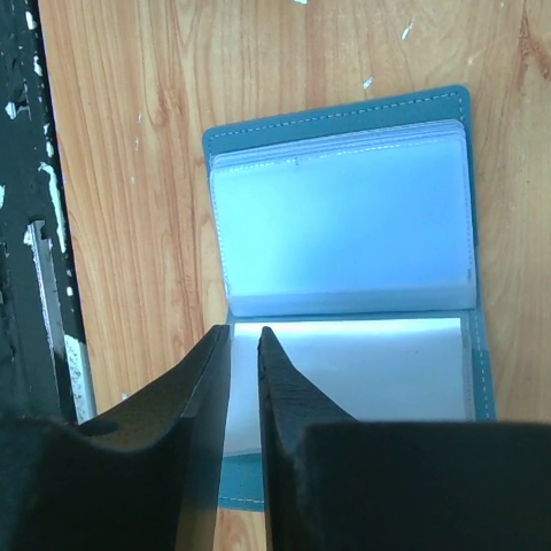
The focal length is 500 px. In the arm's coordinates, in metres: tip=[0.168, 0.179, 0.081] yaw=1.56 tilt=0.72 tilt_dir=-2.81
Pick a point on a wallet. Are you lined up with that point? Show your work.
Wallet: pixel (341, 180)
Spot straight below the gripper: (282, 298)
Offset right in the picture: about 0.022 m
Offset up in the picture: about 0.046 m
Picture right, in the arm's axes = (cos(yaw), sin(yaw)) = (cos(1.56), sin(1.56)) = (0.011, 1.000)
Picture up, in the arm's axes = (-sin(yaw), cos(yaw)) = (-1.000, 0.011)
Move = offset right * picture right + offset up * picture up = 0.022 * (0.011, 1.000) + 0.046 * (-1.000, 0.011) = (-0.046, 0.023) m
New position = tip + move = (0.168, 0.179) + (-0.046, 0.023) = (0.122, 0.202) m
Length of the move = sqrt((-0.046)^2 + 0.023^2) = 0.051 m
Lined up (within 0.02 m)? 0.051 >= 0.02, so no
